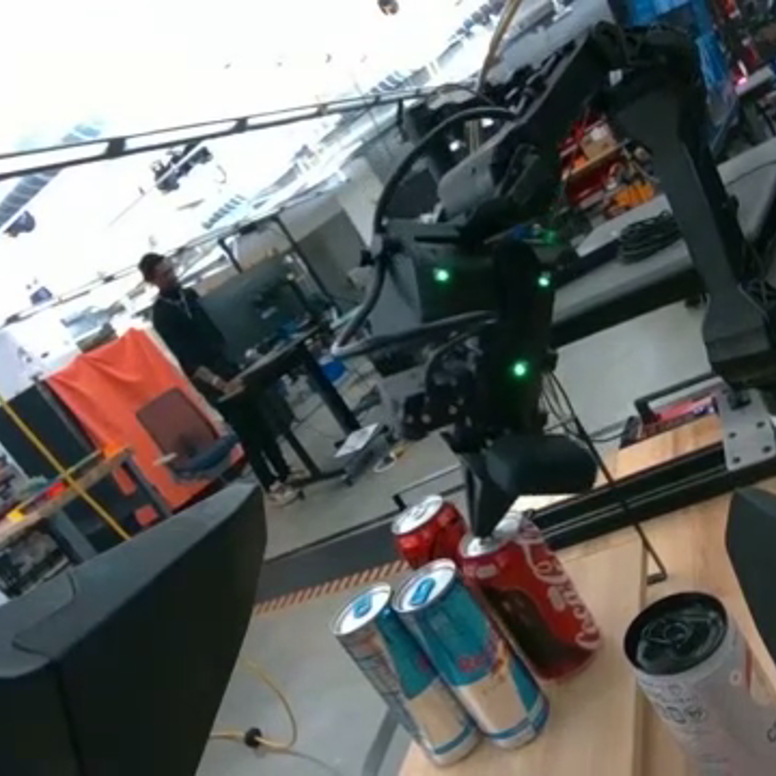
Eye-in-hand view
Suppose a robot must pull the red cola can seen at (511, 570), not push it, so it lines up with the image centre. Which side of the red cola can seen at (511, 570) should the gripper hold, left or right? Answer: Left.
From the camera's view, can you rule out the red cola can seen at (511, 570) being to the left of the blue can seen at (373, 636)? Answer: Yes.
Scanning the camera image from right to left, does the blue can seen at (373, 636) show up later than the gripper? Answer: Yes.
